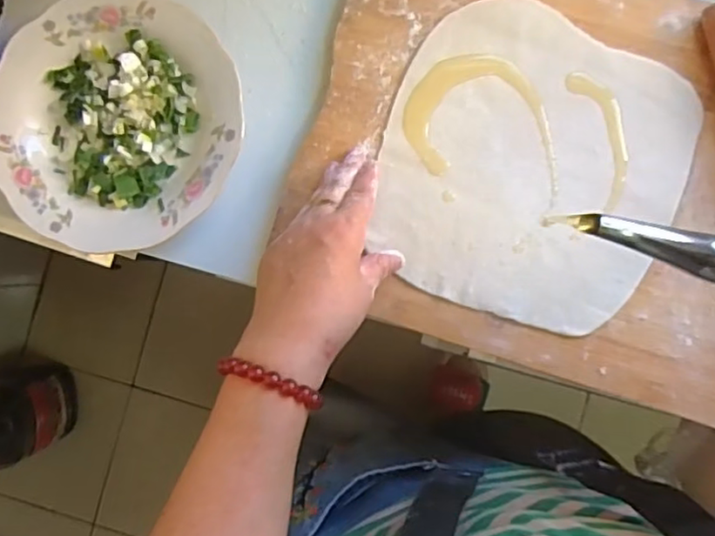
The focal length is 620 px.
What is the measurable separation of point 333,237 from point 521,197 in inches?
6.48

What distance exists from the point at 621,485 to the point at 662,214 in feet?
0.657

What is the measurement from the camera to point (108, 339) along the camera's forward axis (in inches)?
50.13

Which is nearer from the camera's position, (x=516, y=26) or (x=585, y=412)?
(x=516, y=26)

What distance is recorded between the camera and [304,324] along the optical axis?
0.373 m

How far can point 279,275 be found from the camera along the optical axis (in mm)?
391

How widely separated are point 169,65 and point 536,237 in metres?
0.308

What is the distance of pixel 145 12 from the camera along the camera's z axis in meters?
0.459

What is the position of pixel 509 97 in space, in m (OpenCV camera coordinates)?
(0.113, -0.128, 0.475)

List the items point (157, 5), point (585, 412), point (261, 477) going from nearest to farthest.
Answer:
point (261, 477) → point (157, 5) → point (585, 412)

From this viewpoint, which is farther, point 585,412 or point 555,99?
point 585,412

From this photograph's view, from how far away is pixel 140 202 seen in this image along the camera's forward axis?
0.471 meters

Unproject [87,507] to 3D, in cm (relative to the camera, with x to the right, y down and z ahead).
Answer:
(-57.5, 50.9, 129.0)

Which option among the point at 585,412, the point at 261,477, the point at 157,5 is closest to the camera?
the point at 261,477

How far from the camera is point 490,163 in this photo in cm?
47.5

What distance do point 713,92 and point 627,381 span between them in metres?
0.220

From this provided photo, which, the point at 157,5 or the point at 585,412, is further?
the point at 585,412

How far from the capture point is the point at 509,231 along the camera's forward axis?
478 millimetres

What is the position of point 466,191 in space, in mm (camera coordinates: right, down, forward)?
(80, -58, 474)

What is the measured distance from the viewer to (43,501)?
130.2 cm

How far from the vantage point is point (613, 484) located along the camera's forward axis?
0.391m

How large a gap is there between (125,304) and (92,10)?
2.997 feet

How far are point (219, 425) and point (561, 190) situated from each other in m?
0.299
